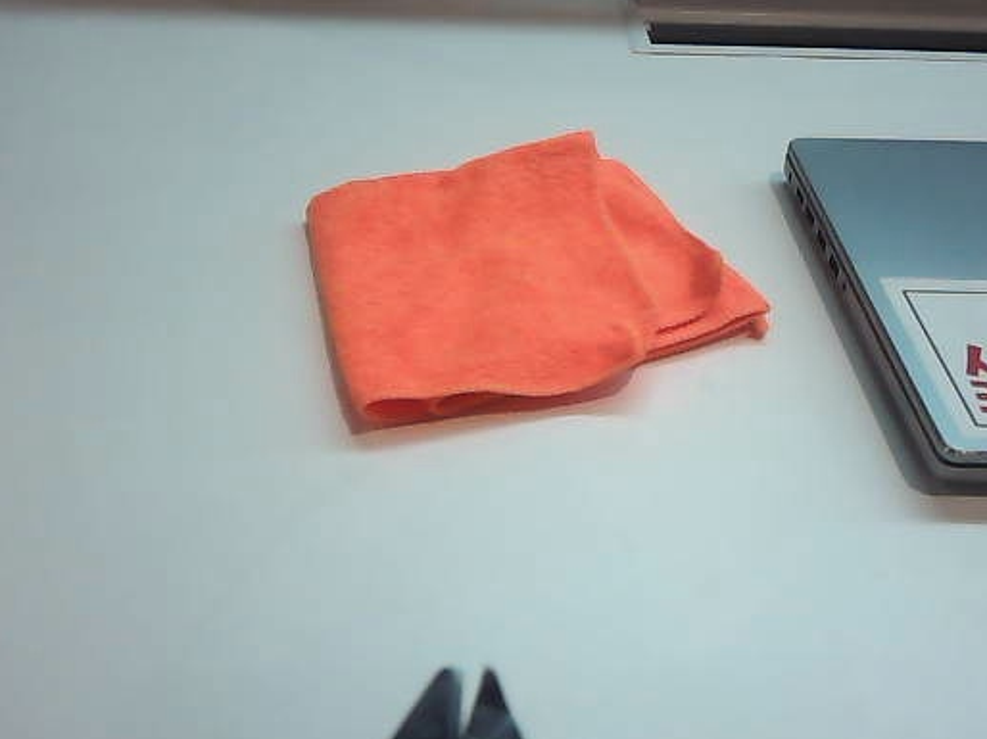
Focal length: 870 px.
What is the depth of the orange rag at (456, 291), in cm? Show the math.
True size ≈ 16.2 cm
Opposite edges: (322, 321), (699, 239)
Size in the image = √((699 - 322)² + (321 - 239)²) = 386 px
Distance = focal length × true size / size in the image = 870 × 16.2 / 386 = 36.5 cm
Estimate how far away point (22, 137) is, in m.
0.464
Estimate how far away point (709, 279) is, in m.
0.357
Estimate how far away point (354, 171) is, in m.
0.447
